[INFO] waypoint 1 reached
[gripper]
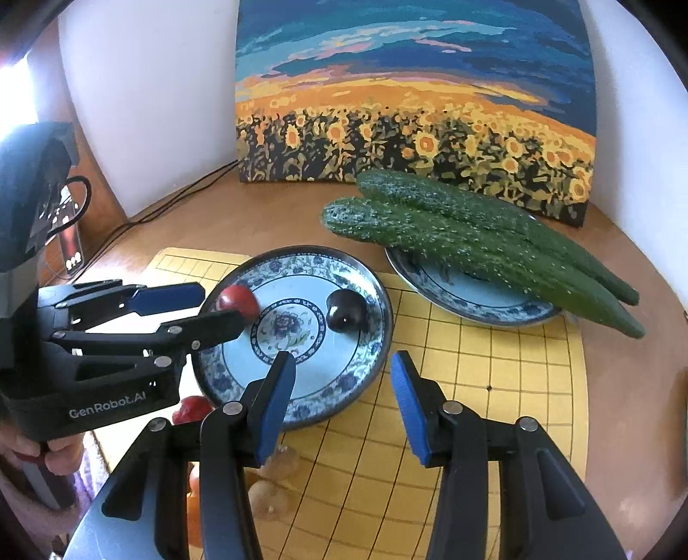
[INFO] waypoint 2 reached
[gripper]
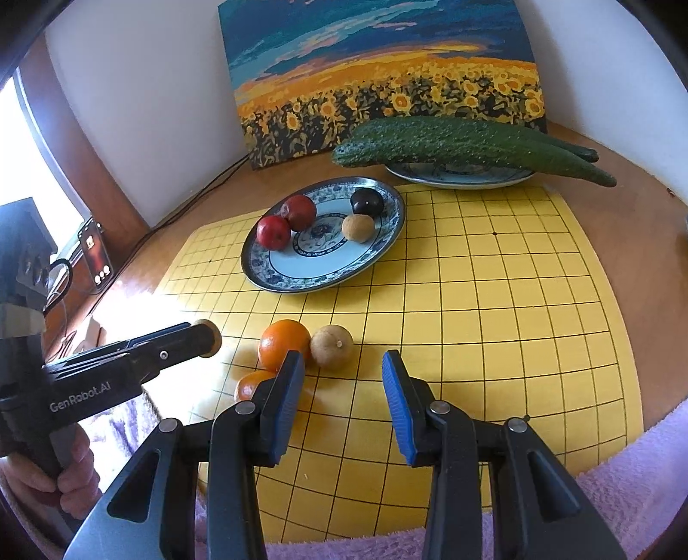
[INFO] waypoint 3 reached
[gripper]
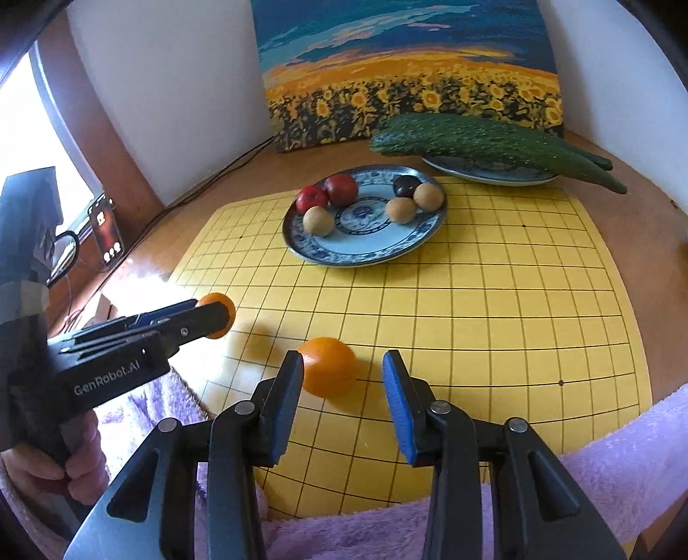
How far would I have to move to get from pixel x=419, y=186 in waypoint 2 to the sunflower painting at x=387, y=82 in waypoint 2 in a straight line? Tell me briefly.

Roughly 19.8 cm in a straight line.

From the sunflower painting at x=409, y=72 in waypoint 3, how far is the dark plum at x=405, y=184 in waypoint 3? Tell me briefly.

~24.6 cm

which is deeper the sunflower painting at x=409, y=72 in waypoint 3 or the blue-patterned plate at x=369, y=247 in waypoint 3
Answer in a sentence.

The sunflower painting is deeper.

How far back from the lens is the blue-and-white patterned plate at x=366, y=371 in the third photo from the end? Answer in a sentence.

I'd say 15.1 cm.

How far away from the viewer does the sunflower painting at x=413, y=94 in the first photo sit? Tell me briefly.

About 23.2 cm.

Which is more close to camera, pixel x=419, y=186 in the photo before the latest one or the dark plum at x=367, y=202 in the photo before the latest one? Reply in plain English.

Should be the dark plum at x=367, y=202 in the photo before the latest one.

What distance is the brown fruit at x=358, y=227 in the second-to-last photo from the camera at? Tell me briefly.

About 19.2 cm from the camera.

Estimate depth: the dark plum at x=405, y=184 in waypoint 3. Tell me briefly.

Estimated at 20.9 cm.

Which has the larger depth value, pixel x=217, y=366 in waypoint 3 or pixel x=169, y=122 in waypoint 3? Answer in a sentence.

Pixel x=169, y=122 in waypoint 3 is further away.

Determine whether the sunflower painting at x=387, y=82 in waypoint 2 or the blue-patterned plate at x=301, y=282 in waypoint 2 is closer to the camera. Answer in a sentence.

The blue-patterned plate is nearer the lens.

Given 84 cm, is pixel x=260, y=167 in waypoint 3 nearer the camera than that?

Yes

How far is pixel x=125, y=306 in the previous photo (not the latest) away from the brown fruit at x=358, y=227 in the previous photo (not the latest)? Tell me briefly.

~37.0 cm

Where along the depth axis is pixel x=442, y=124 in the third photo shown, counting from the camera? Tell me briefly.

22.5 cm.

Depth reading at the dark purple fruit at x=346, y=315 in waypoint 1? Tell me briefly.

Depth: 16.1 cm.

